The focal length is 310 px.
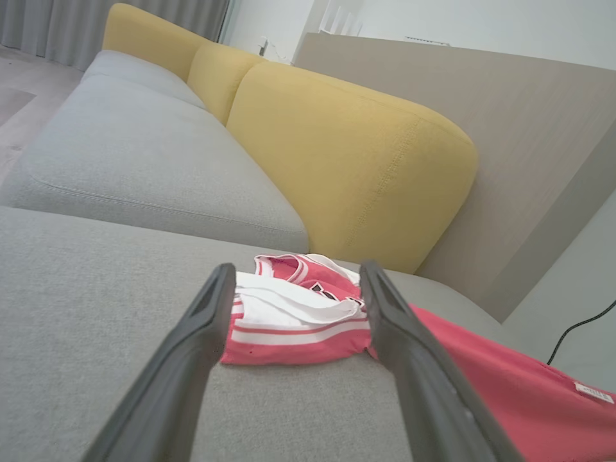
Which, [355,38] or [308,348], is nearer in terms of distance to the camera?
[308,348]

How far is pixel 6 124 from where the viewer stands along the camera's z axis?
1.258 meters

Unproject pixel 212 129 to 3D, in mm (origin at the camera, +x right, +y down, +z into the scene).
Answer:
(-332, -352, 1093)

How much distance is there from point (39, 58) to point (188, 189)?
321.4cm

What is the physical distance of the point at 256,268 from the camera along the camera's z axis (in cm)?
38.5

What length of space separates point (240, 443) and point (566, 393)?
283 mm

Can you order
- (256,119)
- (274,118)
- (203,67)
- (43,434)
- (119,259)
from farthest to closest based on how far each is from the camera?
(203,67) → (256,119) → (274,118) → (119,259) → (43,434)

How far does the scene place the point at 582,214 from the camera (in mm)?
768

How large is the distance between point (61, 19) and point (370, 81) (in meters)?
3.027

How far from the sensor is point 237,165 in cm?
82.1

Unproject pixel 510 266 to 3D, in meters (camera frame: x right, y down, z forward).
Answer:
(0.474, 0.084, 0.742)

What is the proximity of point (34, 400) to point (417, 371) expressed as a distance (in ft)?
0.698

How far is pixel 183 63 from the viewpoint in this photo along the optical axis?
2400 millimetres

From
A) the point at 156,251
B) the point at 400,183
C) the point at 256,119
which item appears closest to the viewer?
the point at 156,251

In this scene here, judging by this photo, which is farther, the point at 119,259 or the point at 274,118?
the point at 274,118

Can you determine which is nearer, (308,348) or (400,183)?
(308,348)

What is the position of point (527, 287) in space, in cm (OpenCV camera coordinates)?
(60.3, 15.7, 86.7)

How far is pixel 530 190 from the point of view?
71.6 centimetres

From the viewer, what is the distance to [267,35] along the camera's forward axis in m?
2.120

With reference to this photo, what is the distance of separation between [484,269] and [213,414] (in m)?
0.748

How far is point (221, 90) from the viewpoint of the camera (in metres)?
1.641

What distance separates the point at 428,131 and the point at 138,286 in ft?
1.996

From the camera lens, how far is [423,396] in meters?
0.063
